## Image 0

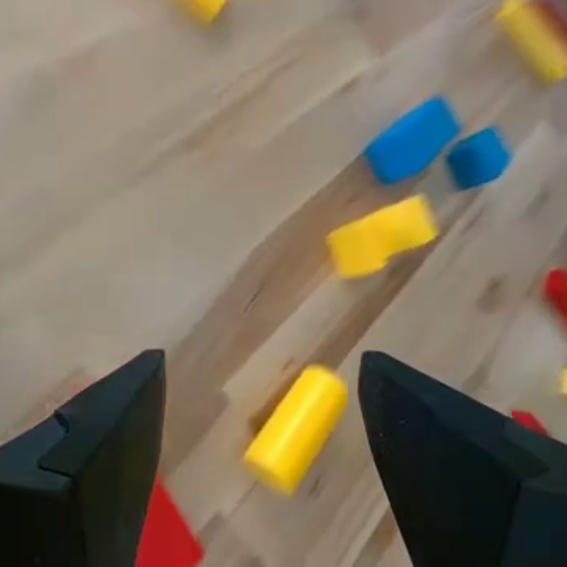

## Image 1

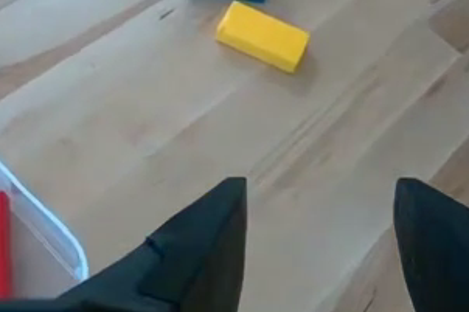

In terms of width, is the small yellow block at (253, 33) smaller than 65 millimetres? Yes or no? Yes.
